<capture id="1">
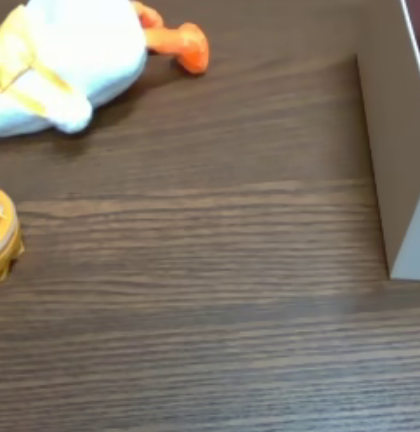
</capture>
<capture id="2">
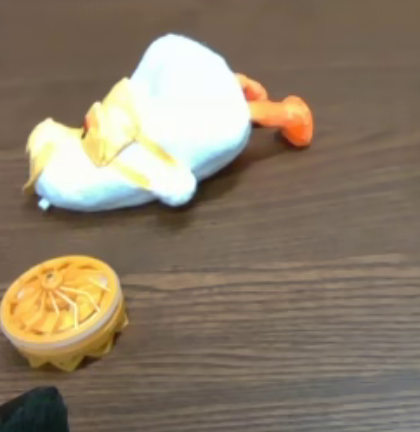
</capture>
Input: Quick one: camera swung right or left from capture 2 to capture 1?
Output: right
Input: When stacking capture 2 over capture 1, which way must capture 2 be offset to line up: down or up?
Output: up
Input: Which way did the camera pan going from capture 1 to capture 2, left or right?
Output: left
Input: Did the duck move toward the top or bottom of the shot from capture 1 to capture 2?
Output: bottom
